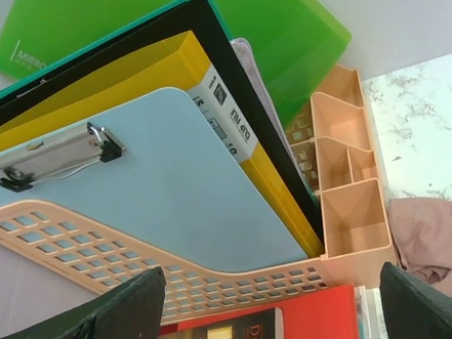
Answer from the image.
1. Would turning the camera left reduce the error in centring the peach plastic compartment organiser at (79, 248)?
Yes.
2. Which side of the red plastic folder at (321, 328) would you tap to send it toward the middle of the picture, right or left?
Right.
